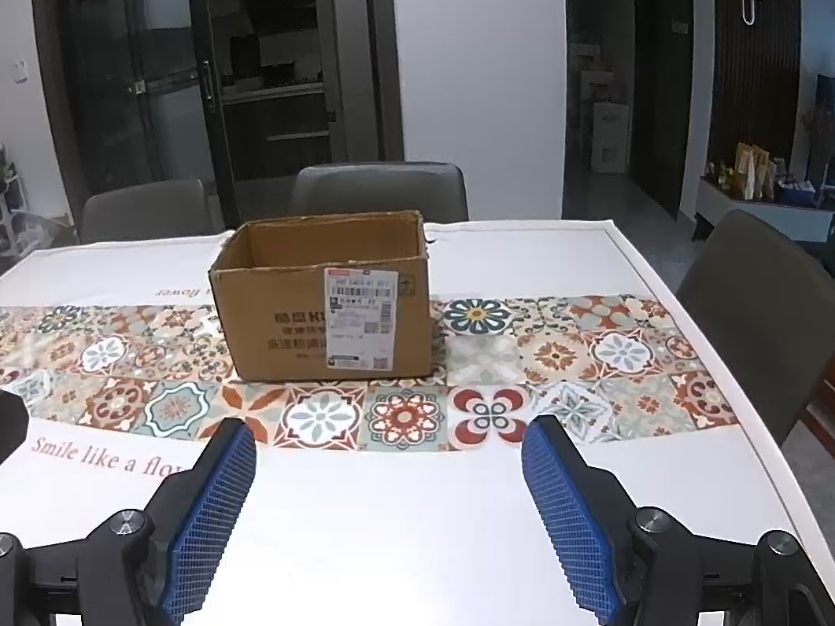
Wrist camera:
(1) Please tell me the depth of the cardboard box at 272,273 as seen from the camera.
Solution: 19.0 in, roughly.
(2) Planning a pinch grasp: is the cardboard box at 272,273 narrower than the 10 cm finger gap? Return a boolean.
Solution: false
